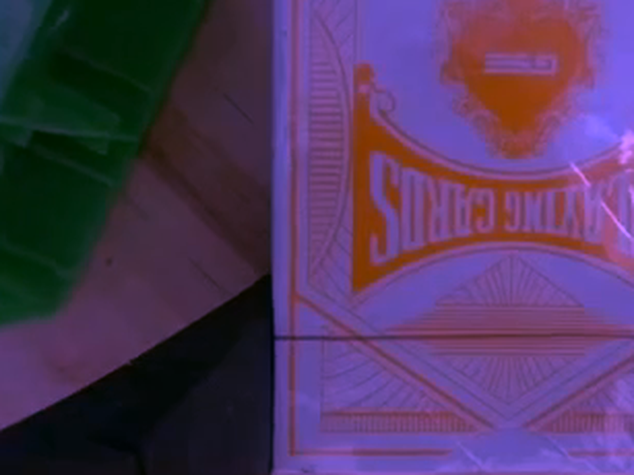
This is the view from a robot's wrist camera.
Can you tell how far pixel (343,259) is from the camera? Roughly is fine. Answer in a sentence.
Its depth is about 90 mm.
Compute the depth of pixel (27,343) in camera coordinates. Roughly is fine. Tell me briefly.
120 mm from the camera.
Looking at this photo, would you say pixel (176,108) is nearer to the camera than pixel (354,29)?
No
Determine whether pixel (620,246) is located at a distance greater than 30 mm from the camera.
Yes
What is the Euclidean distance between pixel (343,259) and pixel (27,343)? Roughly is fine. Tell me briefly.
About 59 mm, straight-line.
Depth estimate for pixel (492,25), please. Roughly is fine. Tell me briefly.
About 83 mm from the camera.
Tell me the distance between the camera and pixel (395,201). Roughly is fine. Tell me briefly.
About 88 mm from the camera.
